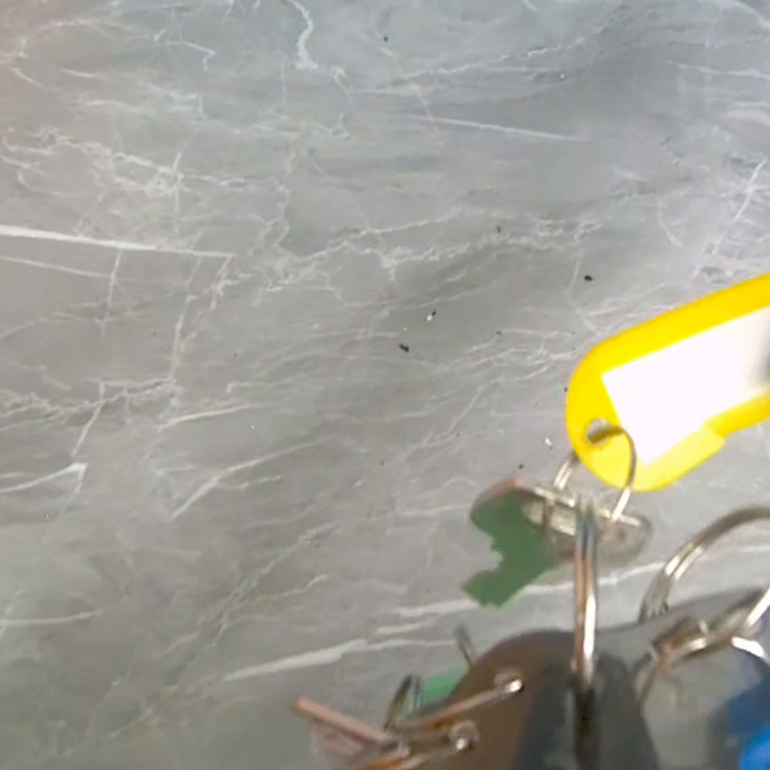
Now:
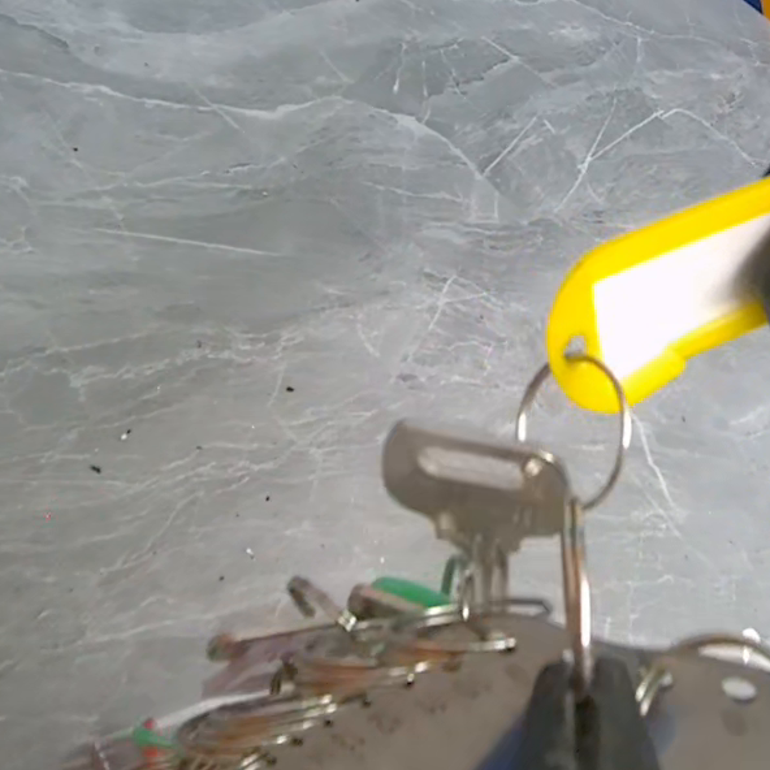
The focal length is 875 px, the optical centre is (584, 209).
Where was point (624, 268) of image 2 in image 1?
moved
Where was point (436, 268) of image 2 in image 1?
[744, 152]
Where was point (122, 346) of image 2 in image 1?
[428, 229]
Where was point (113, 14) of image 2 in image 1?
out of view
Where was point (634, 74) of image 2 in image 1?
out of view
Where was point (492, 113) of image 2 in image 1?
out of view
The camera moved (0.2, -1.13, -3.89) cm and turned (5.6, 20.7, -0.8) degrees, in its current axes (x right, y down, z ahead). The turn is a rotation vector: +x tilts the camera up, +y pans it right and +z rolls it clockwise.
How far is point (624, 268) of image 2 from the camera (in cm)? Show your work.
Same point in image 1: it moved, so can't triangulate
Estimated depth: about 11.1 cm
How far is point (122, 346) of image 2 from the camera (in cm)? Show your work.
Same point in image 1: (428, 229)
Lens distortion: small, but non-square pixels can throw off triangulation
Estimated depth: about 29.2 cm
